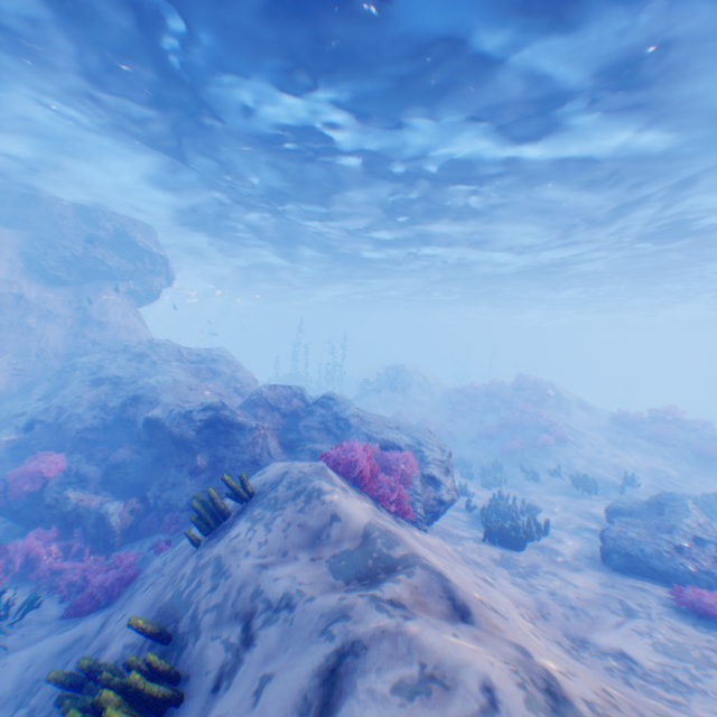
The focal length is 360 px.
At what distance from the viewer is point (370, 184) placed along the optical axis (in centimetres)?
1539

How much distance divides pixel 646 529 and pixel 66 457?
1645 centimetres

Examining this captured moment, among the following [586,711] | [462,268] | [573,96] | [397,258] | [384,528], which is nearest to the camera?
[586,711]

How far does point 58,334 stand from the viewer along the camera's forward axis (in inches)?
699

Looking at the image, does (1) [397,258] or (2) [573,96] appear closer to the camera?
(2) [573,96]

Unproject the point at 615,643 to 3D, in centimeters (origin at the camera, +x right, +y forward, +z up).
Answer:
(404, 563, -448)

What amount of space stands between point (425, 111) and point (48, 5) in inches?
363

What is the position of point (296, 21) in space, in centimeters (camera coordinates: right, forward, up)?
(-138, 795, 746)

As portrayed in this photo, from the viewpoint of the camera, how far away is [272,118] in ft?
37.1

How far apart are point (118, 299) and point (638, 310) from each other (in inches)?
2178

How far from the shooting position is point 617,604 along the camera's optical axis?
679 centimetres

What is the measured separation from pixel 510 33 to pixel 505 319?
60.0 m

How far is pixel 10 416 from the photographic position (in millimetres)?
13266

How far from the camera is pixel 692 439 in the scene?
724 inches

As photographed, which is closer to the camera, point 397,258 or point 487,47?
point 487,47

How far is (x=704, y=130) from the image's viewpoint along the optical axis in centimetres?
1081

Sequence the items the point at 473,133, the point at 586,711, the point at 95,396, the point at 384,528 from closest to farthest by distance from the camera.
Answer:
the point at 586,711
the point at 384,528
the point at 473,133
the point at 95,396

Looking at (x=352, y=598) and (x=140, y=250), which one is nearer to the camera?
(x=352, y=598)

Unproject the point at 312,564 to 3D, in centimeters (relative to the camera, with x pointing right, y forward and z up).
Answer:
(-59, 455, -261)

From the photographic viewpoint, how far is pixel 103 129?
12414 mm

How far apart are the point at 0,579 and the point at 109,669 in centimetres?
539

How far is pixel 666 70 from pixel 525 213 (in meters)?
8.87

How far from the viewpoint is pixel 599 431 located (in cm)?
2150
